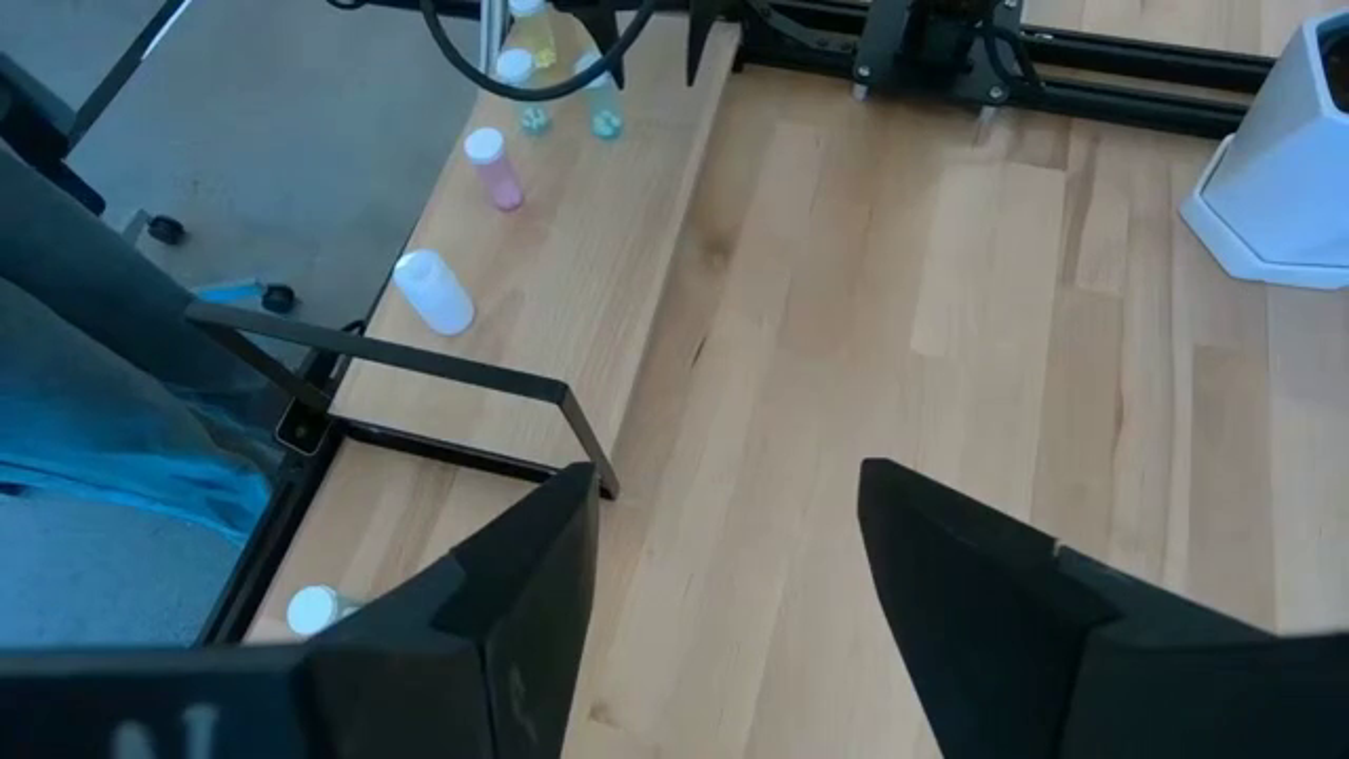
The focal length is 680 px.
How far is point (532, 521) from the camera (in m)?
0.081
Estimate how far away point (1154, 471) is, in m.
0.442
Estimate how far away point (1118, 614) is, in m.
0.059
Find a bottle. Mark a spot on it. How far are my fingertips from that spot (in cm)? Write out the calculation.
Where the fingertips would meet: at (738, 489), depth ≈ 10.9 cm
Bottle: at (485, 146), depth ≈ 46.0 cm
Forward = object depth - fingertip depth = 46.0 - 10.9 = 35.1 cm
Right of the fingertips ≈ -13.8 cm
Down from the fingertips ≈ -17.3 cm
Distance = √(forward² + right² + down²) = √(35.1² + (-13.8)² + (-17.3)²) = 41.5 cm
